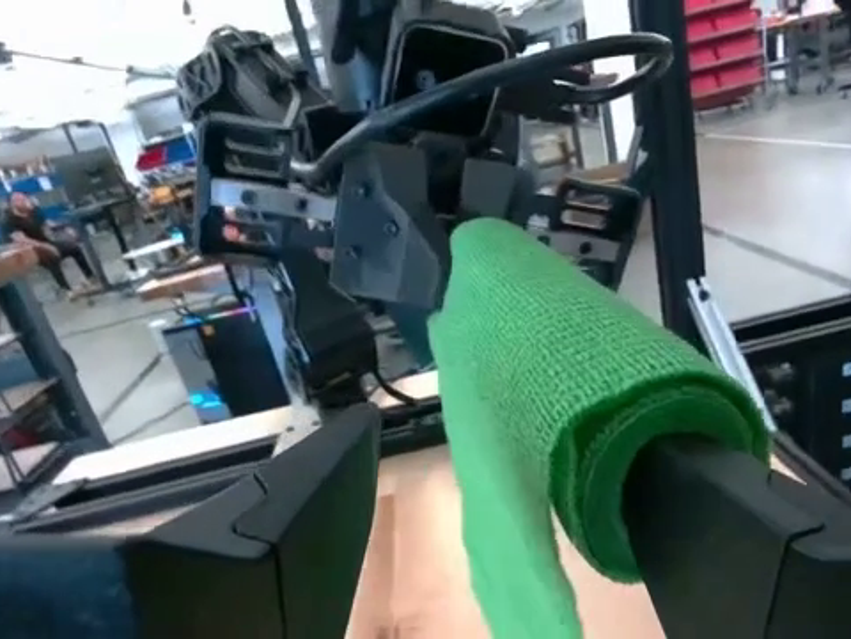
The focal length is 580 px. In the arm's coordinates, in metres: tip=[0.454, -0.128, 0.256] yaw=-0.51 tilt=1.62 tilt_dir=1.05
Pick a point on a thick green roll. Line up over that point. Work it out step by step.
Thick green roll: pixel (569, 380)
Where the gripper would land: (499, 445)
Gap right in the picture ≈ 0.015 m
Gap up in the picture ≈ -0.014 m (as if seen from straight overhead; perspective puts the point's pixel above the landing spot)
Picture right, in the arm's axes = (cos(yaw), sin(yaw)) = (cos(-0.51), sin(-0.51)) = (0.873, -0.488)
Picture up, in the arm's axes = (-sin(yaw), cos(yaw)) = (0.488, 0.873)
Move = gap right × picture right + gap up × picture up = 0.015 × (0.873, -0.488) + (-0.014) × (0.488, 0.873) = (0.006, -0.020) m
New position = tip + move = (0.454, -0.128) + (0.006, -0.020) = (0.460, -0.148) m
Distance to move = √(0.006² + (-0.020)²) = 0.021 m
Lined up to begin with (within 0.02 m)? 0.021 ≥ 0.02, so no
